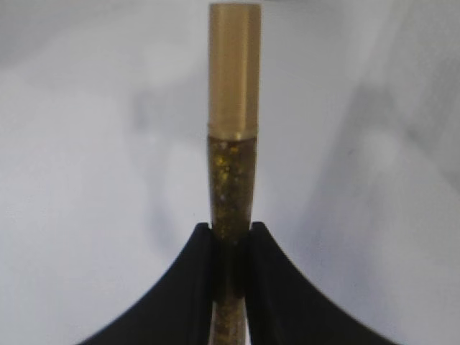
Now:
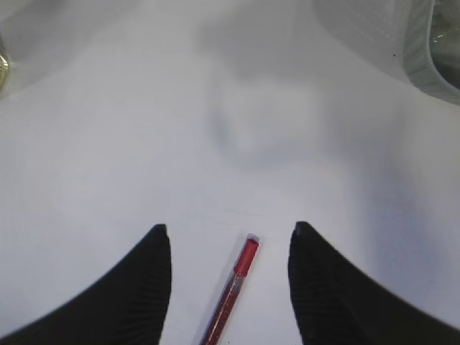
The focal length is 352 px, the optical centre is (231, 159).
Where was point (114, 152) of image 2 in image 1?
[47, 216]
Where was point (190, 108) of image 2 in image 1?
[181, 173]
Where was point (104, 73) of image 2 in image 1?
[54, 91]
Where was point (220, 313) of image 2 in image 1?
out of view
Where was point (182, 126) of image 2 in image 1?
[165, 196]
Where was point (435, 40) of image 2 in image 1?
out of view
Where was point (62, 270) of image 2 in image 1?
out of view
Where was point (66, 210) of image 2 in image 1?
out of view
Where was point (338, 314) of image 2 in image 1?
on the gripper
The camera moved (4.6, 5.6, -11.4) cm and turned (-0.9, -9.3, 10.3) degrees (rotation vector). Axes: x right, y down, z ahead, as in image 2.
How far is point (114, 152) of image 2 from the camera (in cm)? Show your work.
In image 1: (47, 216)
Lens distortion: small
With the camera's turn undone = (47, 216) rotated by (0.9, 9.3, -10.3) degrees = (126, 232)
Parallax in y = 232 - 152 = 80 px
Pixels from centre = 232 - 159 = 73 px
Depth = (focal length * move down - pixels from centre * move ahead) / parallax = (352 * 5.6 - 73 * (-11.4)) / 80 = (1971.2 - (-832.2)) / 80 = 2803.4 / 80 = 35.0 cm
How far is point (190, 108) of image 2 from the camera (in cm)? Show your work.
In image 1: (181, 173)
Lens distortion: small
With the camera's turn undone = (181, 173) rotated by (0.9, 9.3, -10.3) degrees = (241, 171)
Parallax in y = 171 - 108 = 63 px
Pixels from centre = 171 - 159 = 12 px
Depth = (focal length * move down - pixels from centre * move ahead) / parallax = (352 * 5.6 - 12 * (-11.4)) / 63 = (1971.2 - (-136.8)) / 63 = 2108 / 63 = 33.5 cm
